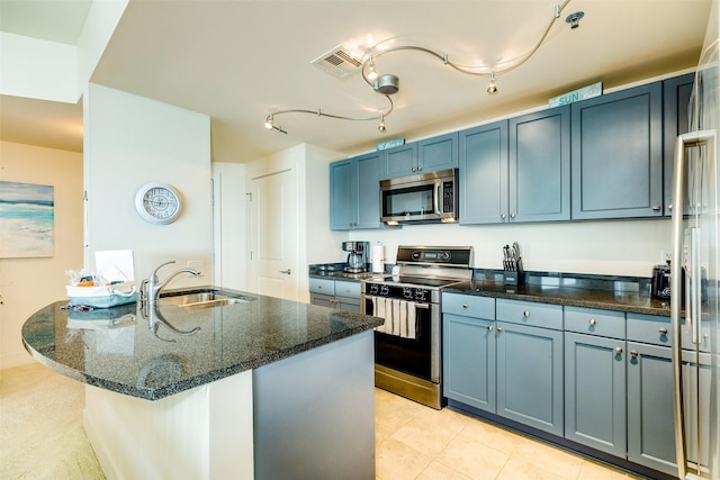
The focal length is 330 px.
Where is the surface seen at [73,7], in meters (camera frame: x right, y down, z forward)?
(-1.72, -1.40, 2.00)

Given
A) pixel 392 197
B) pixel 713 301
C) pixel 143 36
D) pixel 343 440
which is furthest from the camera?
pixel 392 197

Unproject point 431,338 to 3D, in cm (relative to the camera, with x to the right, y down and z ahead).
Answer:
(54, 75, 251)

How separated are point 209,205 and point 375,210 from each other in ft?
4.95

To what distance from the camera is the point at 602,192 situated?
2090mm

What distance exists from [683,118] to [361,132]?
222cm

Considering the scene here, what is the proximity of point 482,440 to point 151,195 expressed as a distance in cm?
281

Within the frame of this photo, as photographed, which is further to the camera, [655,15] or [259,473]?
[655,15]

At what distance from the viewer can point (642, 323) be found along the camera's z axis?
1718 millimetres

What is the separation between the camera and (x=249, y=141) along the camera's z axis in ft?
11.1

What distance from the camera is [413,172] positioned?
302 cm

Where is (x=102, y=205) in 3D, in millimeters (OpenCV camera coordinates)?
(-1710, -232, 2209)

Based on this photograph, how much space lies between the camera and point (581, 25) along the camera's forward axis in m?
1.57

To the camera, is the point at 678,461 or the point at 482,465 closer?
the point at 678,461

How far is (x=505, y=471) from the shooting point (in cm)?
184

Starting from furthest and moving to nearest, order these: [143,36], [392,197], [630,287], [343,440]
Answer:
1. [392,197]
2. [630,287]
3. [143,36]
4. [343,440]

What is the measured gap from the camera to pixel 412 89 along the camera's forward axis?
7.36 feet

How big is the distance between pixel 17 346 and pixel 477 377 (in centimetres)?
450

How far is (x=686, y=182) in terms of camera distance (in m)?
1.71

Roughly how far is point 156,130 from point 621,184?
10.3 ft

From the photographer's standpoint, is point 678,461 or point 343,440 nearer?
point 678,461

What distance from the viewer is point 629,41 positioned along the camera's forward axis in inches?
67.3

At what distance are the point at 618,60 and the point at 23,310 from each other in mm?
5513
